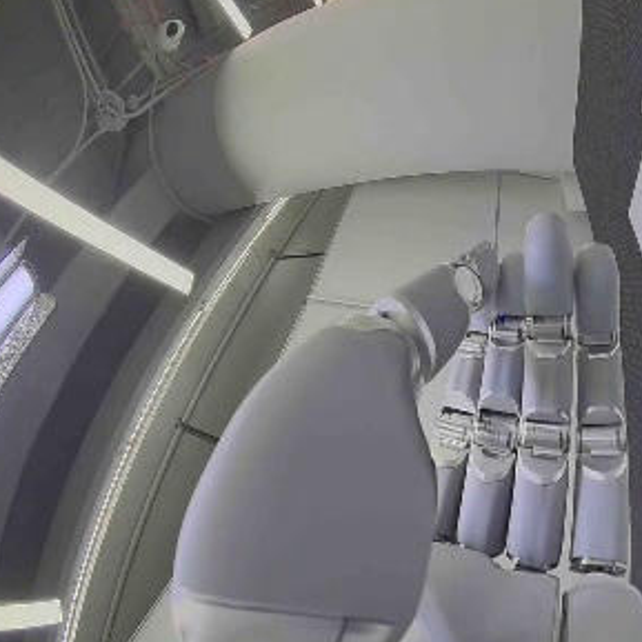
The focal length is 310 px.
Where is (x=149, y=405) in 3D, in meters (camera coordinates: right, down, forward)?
(-0.913, 0.321, 1.477)

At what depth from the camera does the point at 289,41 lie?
108.7cm

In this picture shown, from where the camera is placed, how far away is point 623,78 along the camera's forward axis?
0.222m

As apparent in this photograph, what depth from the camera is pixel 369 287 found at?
1383 millimetres

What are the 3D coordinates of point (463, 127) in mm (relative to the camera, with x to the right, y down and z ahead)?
(498, -605, 980)

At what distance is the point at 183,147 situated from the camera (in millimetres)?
1708

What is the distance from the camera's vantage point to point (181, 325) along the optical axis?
161.9 cm

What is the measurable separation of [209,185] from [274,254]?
0.751 metres

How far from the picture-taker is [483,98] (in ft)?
2.849

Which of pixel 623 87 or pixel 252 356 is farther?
pixel 252 356

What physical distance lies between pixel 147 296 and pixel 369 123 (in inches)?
57.78

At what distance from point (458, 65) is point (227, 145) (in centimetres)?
120.2

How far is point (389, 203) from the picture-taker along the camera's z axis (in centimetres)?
166.7

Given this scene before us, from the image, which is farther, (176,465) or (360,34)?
(176,465)

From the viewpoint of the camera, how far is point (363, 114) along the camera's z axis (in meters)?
1.150

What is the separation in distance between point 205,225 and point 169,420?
1153 mm

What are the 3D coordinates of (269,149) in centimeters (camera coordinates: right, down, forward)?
(-28.2, -69.2, 148.8)

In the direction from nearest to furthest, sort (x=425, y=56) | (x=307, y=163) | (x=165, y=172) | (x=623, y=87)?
(x=623, y=87) → (x=425, y=56) → (x=307, y=163) → (x=165, y=172)

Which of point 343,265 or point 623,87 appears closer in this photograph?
point 623,87

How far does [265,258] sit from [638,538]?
7.971ft

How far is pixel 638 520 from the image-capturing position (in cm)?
16.5

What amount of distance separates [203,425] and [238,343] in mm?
476

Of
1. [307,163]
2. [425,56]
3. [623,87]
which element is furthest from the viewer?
[307,163]
